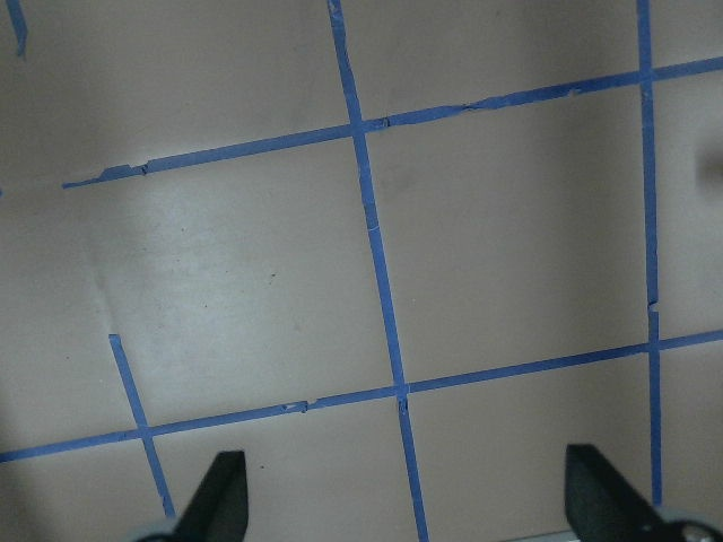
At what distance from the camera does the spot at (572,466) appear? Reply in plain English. Roughly 5.5 inches.
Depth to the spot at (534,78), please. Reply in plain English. Approximately 16.7 inches.
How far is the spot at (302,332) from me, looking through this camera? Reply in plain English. I'd estimate 18.8 inches.
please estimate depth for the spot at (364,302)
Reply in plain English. It's roughly 18.5 inches from the lens.
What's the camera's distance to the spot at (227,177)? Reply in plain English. Its depth is about 17.3 inches.
